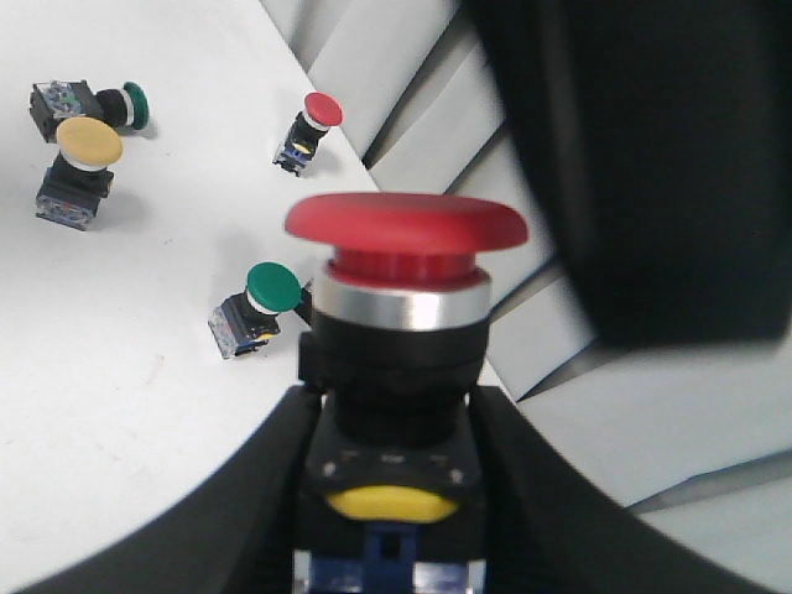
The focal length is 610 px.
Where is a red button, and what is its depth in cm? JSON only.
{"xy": [323, 108], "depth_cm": 55.7}
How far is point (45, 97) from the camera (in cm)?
44.2
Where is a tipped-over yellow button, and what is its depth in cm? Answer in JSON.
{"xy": [89, 141], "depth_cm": 38.6}
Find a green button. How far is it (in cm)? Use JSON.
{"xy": [274, 287], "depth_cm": 41.0}
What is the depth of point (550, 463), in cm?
8.5
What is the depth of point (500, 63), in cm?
16.2
